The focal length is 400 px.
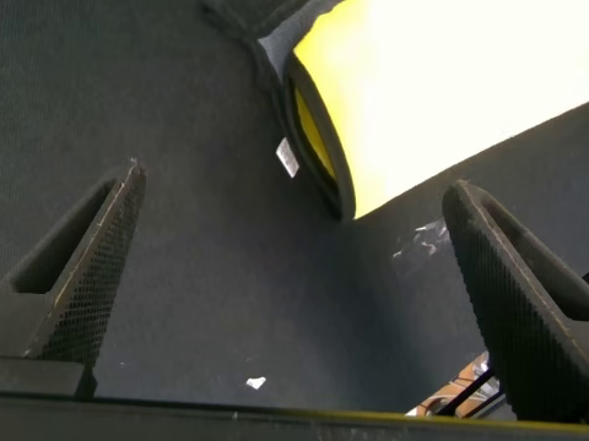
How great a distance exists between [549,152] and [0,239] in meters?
0.42

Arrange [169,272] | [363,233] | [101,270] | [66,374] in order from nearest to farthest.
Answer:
[66,374] → [101,270] → [169,272] → [363,233]

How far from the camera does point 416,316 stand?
355mm

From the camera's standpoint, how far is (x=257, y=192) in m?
0.28

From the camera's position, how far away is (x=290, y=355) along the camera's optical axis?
32.1 centimetres

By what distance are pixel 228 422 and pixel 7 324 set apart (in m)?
0.04

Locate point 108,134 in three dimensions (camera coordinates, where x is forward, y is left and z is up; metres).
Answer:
(0.237, 0.117, 0.054)

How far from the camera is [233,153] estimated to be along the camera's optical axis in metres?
0.27

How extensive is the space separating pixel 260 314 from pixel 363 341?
97 mm

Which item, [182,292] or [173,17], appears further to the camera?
[182,292]

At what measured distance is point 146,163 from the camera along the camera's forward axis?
0.25 metres

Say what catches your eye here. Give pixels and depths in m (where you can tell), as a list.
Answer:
- small white scrap (255, 384): 0.317 m
- yellow towel (455, 86)

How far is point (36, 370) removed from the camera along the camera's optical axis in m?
0.06

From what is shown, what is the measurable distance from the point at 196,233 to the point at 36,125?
0.12 m

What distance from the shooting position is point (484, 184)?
344 mm

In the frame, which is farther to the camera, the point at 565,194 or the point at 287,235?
the point at 565,194

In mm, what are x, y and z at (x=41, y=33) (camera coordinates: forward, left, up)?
(212, 146, 108)

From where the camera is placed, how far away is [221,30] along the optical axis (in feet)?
0.81
